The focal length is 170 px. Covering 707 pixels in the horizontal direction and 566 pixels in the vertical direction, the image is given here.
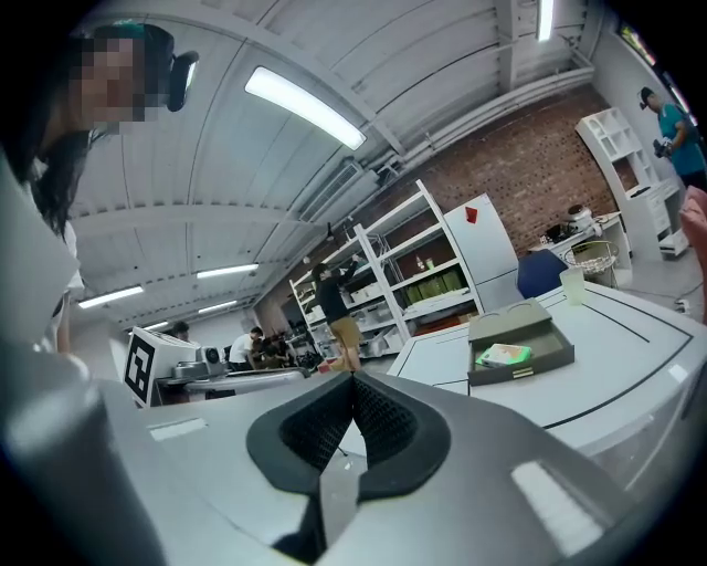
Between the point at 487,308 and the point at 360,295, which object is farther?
the point at 360,295

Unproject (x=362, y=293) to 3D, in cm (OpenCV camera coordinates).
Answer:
(13.8, 8.3, 249.9)

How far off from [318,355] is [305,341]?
35.45 inches

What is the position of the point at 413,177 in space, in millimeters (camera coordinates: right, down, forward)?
(948, -1752, 2273)

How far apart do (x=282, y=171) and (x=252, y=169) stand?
1.268ft

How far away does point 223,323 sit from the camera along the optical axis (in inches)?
184.27

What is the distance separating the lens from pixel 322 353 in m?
3.370

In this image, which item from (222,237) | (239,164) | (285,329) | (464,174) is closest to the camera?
(239,164)

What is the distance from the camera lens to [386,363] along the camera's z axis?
237.6 centimetres

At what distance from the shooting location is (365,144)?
186.6 cm

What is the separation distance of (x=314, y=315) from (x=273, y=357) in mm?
1527

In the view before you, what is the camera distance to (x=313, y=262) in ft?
13.027

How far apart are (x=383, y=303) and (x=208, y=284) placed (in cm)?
438.5

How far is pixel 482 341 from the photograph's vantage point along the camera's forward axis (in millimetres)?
393

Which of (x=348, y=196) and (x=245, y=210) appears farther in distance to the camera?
(x=348, y=196)

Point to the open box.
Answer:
(518,342)

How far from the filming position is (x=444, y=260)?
224.7cm

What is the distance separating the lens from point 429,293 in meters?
2.141
